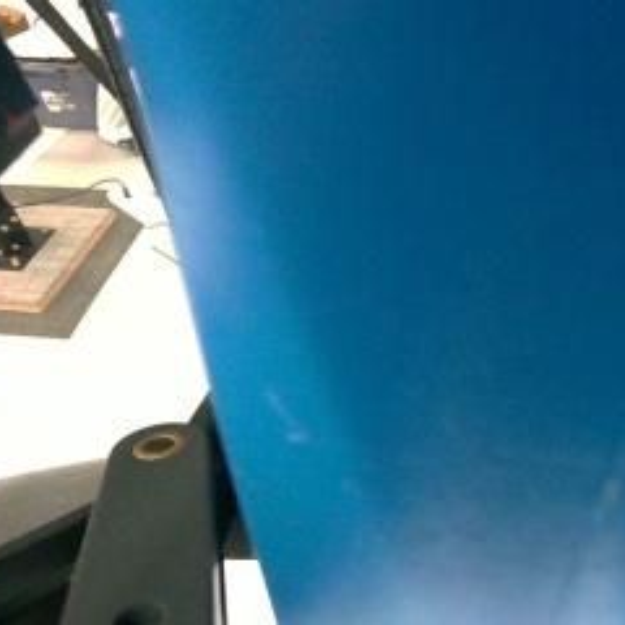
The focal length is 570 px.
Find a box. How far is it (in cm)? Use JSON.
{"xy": [61, 82], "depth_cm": 193.1}
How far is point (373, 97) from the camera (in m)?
0.037
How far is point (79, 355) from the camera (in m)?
1.300
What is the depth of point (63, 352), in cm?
130.5
